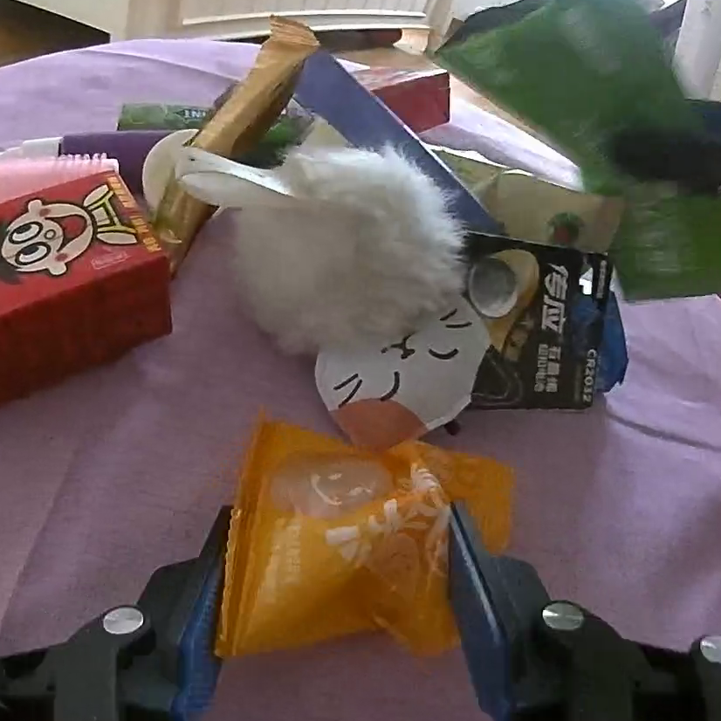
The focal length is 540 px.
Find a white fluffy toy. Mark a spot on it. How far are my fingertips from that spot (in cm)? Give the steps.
Where the fingertips would meet: pixel (345, 530), depth ≈ 13.1 cm
White fluffy toy: pixel (347, 249), depth ≈ 14.3 cm
Forward = object depth - fingertip depth = 14.3 - 13.1 = 1.2 cm
Right of the fingertips ≈ 0.1 cm
Down from the fingertips ≈ -7.3 cm
Straight-line distance = sqrt(forward^2 + right^2 + down^2) = sqrt(1.2^2 + 0.1^2 + (-7.3)^2) = 7.4 cm
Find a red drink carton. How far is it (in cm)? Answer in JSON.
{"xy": [7, 310], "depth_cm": 11.1}
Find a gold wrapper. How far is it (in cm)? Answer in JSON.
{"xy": [243, 135], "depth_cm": 16.0}
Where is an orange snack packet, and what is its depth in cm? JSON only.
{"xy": [356, 528], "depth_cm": 10.4}
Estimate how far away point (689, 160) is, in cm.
13.2
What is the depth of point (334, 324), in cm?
15.4
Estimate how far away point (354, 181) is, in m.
0.136
